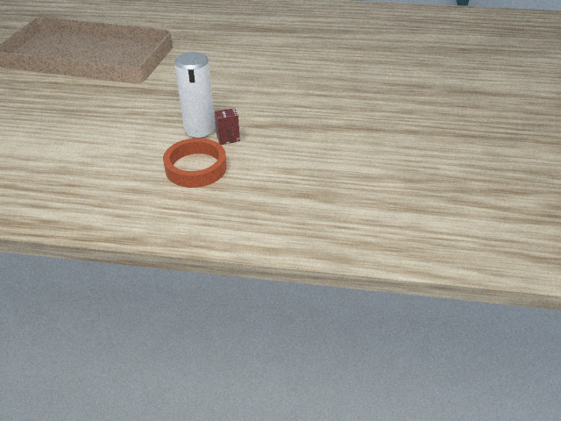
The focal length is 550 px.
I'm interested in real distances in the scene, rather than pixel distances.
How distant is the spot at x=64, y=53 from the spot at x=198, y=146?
Approx. 0.472 meters
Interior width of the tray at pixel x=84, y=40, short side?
Approx. 0.168 meters
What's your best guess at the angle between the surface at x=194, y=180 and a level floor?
Approx. 90°
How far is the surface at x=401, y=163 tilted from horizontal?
Approx. 0°
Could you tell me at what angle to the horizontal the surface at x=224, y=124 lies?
Approx. 90°
